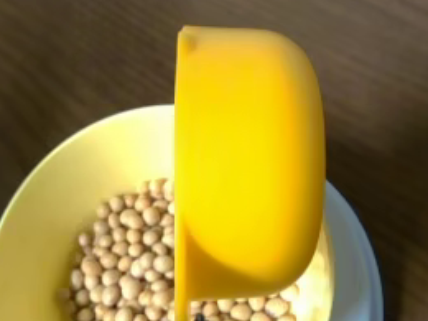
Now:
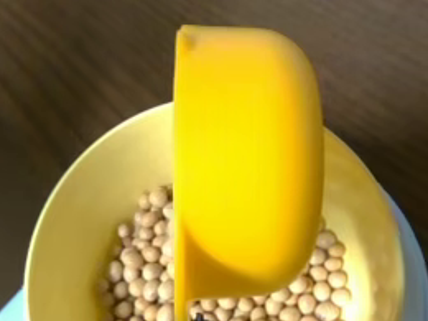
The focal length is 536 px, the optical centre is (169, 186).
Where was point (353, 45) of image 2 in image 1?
[304, 49]
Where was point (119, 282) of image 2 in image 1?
[80, 289]
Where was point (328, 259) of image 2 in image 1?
hidden
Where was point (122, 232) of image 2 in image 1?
[82, 241]
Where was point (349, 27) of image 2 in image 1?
[300, 32]
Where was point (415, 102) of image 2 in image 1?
[365, 101]
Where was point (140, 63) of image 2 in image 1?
[103, 77]
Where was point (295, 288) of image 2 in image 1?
hidden
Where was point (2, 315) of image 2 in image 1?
out of view
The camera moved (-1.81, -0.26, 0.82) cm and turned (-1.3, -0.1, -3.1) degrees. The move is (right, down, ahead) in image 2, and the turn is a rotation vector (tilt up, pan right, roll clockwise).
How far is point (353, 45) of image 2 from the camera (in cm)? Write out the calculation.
Match in image 1: (304, 49)
Lens distortion: small
Without the rotation = (304, 49) rotated by (1.3, 0.1, 3.1) degrees = (313, 44)
Parallax in x = 313 - 353 = -40 px
Pixels from centre = 313 - 169 = 144 px
Depth = (focal length · move right - pixels from centre · move ahead) / parallax = (536 · (-1.81) - 144 · 0.82) / (-40) = (-970.16 - 118.08) / (-40) = -1088.24 / (-40) = 27.2 cm
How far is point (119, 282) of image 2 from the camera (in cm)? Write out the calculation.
Match in image 1: (80, 289)
Lens distortion: small
Without the rotation = (80, 289) rotated by (1.3, 0.1, 3.1) degrees = (76, 272)
Parallax in x = 76 - 119 = -43 px
Pixels from centre = 76 - 169 = -93 px
Depth = (focal length · move right - pixels from centre · move ahead) / parallax = (536 · (-1.81) - (-93) · 0.82) / (-43) = (-970.16 - (-76.26)) / (-43) = -893.9 / (-43) = 20.8 cm
